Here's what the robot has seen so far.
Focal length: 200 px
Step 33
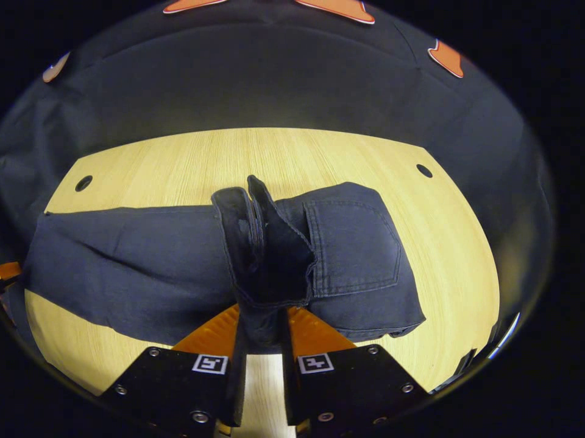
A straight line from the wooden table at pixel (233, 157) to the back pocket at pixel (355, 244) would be 29 cm long.
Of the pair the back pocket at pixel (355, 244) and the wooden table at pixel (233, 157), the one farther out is the wooden table.
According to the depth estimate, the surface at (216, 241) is 21 cm from the camera.
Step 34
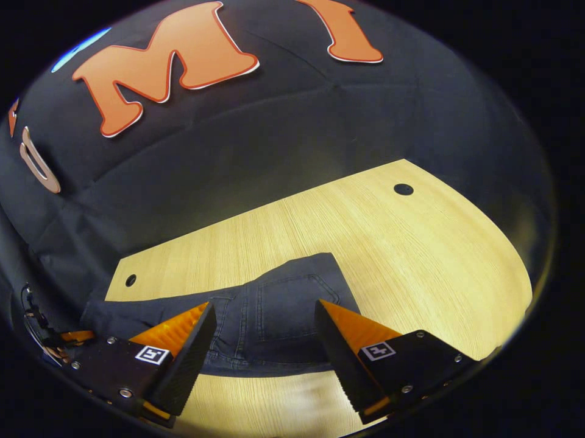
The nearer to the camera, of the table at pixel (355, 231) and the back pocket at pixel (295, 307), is the back pocket.
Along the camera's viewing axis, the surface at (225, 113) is 31 cm out.
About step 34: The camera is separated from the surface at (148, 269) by 47 cm.
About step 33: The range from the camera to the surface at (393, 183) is 36 cm.
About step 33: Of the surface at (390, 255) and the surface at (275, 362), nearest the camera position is the surface at (275, 362).
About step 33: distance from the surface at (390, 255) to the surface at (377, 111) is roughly 38 cm
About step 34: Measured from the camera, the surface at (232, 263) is 42 cm away.
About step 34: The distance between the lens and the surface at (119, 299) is 38 cm.
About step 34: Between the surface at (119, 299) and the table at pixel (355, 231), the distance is 72 cm.
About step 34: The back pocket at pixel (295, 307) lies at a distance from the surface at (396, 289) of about 17 cm.
